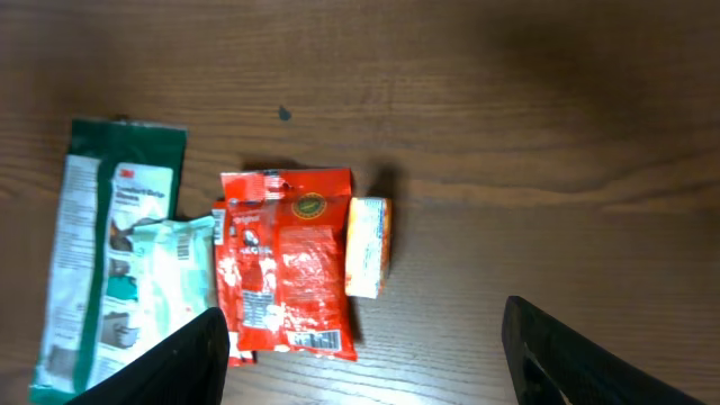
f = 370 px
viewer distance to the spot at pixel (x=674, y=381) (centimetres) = 27.4
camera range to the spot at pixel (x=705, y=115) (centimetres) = 27.2
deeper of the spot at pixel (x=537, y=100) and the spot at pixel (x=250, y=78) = spot at pixel (x=250, y=78)
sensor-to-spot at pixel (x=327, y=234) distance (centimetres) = 29.9
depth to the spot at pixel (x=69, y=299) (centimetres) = 37.2
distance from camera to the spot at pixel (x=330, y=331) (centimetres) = 30.0
